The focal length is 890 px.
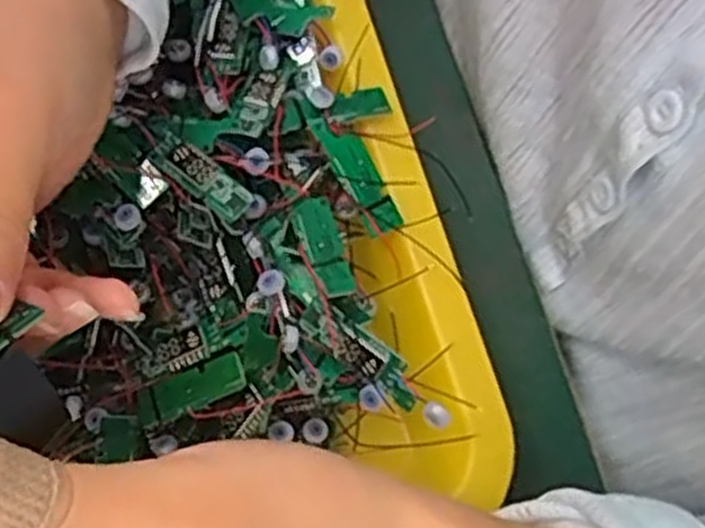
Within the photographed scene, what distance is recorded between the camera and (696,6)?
26.2cm

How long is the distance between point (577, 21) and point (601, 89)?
2.6 centimetres

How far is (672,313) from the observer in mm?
313

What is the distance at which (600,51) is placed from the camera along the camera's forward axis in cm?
28.0

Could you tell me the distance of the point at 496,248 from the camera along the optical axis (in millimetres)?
337

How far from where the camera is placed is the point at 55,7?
0.206 m

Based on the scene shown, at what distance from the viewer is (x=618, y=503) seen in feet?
0.759

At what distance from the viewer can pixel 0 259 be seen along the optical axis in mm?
175

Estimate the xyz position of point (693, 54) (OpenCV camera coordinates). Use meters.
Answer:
(0.085, -0.053, 0.265)

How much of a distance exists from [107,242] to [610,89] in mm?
153

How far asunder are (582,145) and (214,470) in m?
0.179

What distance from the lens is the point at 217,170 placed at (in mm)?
277

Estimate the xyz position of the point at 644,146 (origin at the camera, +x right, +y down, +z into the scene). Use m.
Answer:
(0.078, -0.031, 0.280)

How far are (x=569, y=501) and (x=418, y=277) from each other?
90mm

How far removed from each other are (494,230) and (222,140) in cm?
10.8

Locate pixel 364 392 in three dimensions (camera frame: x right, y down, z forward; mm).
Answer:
(2, 38, 266)

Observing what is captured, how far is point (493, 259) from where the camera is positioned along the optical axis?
33.6cm
